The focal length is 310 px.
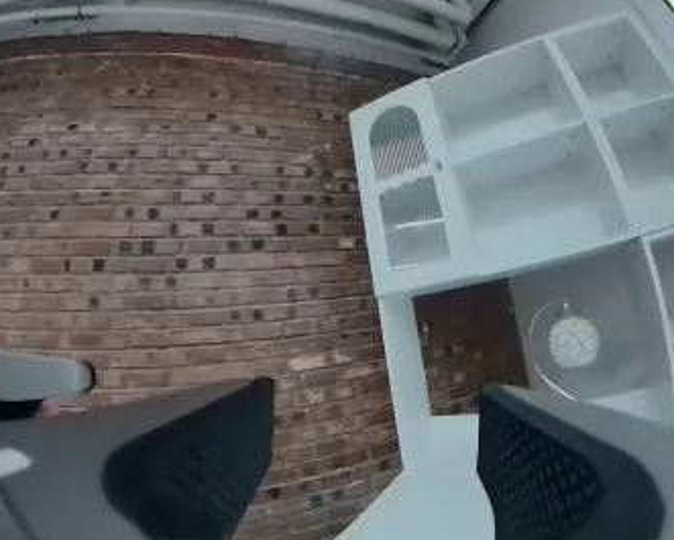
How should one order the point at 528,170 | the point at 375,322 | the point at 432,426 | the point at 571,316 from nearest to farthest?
1. the point at 571,316
2. the point at 528,170
3. the point at 432,426
4. the point at 375,322

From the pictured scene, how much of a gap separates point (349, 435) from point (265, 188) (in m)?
0.904

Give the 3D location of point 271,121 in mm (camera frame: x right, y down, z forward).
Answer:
(-275, -594, 1151)

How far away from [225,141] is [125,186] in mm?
390

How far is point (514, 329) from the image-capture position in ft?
4.224

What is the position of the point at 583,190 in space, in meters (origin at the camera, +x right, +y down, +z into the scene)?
(0.742, -0.226, 0.733)

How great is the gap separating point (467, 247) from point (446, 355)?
603 mm

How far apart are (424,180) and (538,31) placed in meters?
1.036

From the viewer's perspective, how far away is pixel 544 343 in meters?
1.165

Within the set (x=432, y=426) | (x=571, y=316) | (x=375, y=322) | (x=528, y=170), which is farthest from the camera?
(x=375, y=322)

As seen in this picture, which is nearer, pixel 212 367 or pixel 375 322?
pixel 212 367

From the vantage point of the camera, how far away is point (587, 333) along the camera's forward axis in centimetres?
60.1

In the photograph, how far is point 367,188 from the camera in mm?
906

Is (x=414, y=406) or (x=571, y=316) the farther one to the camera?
(x=414, y=406)

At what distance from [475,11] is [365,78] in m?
0.721

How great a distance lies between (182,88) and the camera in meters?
1.061

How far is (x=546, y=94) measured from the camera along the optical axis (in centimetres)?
80.0

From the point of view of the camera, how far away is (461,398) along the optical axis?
1132mm

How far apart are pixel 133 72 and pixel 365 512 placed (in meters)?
1.654

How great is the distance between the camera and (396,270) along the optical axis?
32.64 inches

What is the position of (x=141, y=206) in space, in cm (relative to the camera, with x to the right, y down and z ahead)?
(-65.8, -19.5, 94.0)

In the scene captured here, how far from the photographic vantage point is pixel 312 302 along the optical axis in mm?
1053
